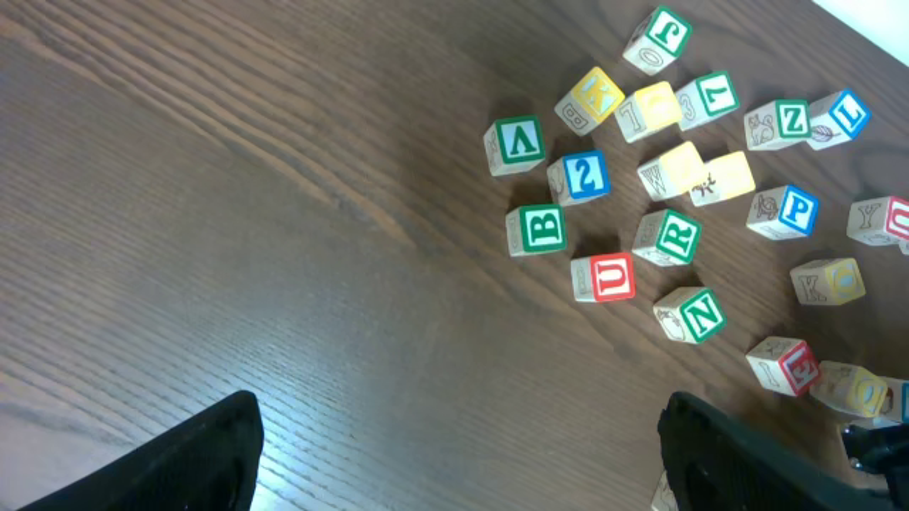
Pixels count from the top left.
**Question:** With y pointing up, when moving the mouse from the wooden block at pixel 781,356 to the cube at pixel 841,114, is the vertical offset negative or positive?
**Answer:** positive

**Question:** If each object's y is its pixel distance from the top edge of the image, which is farther from zero, the cube at pixel 841,114 or the wooden block at pixel 781,356?
**Answer:** the wooden block

**Question:** Suppose the image is cut in two down the middle and only the left piece is saved. Is the wooden block at pixel 781,356 in the saved piece?
**Answer:** no

